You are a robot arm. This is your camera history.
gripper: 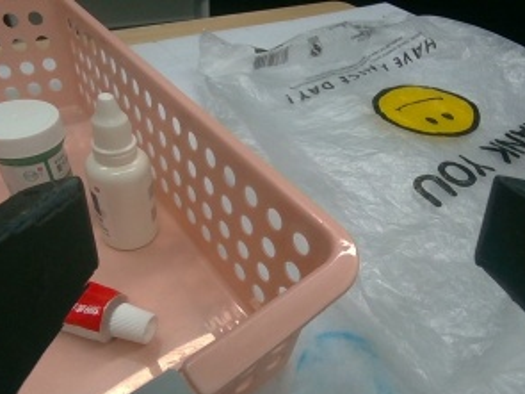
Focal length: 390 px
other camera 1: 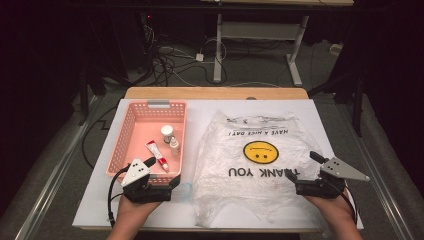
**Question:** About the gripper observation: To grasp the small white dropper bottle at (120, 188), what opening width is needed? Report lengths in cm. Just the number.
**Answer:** 2.9

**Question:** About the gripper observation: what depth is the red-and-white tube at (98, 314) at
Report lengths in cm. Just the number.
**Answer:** 16.3

